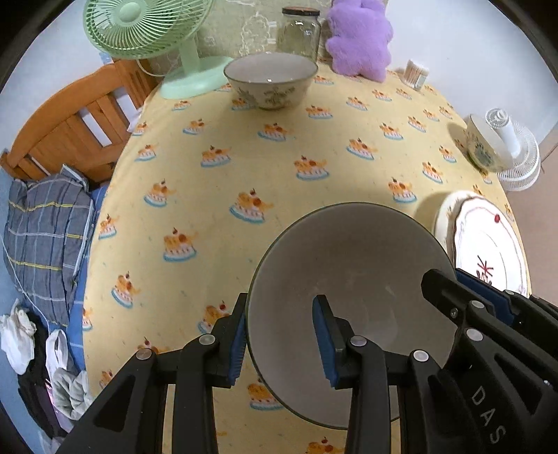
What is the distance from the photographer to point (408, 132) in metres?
0.269

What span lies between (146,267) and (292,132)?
9.35 inches

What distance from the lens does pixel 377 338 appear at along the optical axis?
0.120m

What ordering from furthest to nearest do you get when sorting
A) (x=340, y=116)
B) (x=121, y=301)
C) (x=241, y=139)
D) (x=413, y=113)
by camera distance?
(x=413, y=113)
(x=340, y=116)
(x=241, y=139)
(x=121, y=301)

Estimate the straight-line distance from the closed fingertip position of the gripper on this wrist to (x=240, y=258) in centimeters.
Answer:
7.8

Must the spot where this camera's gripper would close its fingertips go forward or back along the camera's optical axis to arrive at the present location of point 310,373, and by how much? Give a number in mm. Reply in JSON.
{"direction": "back", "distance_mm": 31}

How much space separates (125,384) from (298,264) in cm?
10.1

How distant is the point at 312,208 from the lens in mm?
214

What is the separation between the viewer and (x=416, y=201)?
222mm

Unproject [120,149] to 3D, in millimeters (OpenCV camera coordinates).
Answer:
(-544, -319, 523)

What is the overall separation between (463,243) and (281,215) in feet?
0.658

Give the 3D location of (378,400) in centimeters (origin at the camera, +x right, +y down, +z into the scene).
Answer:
(2.8, 4.5, 4.4)

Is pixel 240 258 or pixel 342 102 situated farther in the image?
pixel 342 102

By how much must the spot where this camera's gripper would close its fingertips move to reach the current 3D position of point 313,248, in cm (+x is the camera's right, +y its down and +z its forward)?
(1.8, -3.2, -1.0)

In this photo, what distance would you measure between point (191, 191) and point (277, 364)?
199 millimetres

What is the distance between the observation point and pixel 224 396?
151mm

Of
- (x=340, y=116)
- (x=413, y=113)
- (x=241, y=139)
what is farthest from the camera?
(x=413, y=113)

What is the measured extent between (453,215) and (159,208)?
0.319 metres

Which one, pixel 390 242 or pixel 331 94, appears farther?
pixel 331 94

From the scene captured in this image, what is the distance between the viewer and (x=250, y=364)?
0.538 ft

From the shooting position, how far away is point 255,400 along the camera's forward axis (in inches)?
5.96

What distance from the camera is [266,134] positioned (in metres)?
0.251

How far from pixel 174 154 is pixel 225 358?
26.2 cm

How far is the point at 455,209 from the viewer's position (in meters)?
0.171

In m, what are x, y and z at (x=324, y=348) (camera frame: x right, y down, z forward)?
(0.018, 0.042, 0.079)

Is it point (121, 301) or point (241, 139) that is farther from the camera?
point (241, 139)

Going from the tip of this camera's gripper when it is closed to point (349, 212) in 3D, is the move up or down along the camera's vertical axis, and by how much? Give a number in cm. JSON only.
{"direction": "up", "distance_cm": 5.3}
